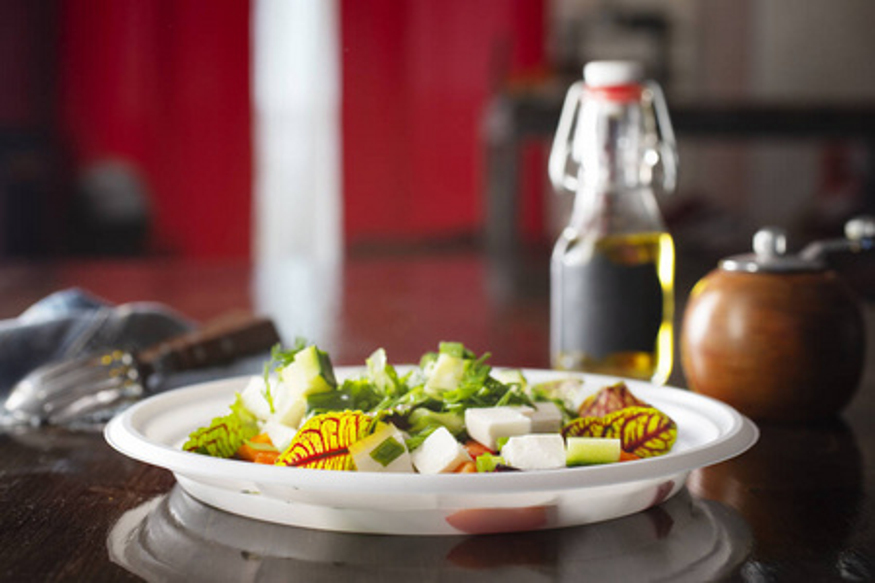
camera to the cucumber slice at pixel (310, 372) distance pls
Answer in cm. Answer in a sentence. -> The estimated depth of the cucumber slice at pixel (310, 372) from the camera is 75.8 centimetres.
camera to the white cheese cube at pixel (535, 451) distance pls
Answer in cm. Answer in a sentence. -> The estimated depth of the white cheese cube at pixel (535, 451) from the camera is 69.4 centimetres.
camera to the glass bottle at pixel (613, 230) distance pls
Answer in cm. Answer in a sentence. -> The estimated depth of the glass bottle at pixel (613, 230) from the camera is 103.8 centimetres.
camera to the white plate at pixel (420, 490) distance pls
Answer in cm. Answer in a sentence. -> The estimated depth of the white plate at pixel (420, 490) from the camera is 64.1 centimetres.
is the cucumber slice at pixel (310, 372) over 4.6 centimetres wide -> no
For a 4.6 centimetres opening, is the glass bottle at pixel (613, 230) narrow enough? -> no
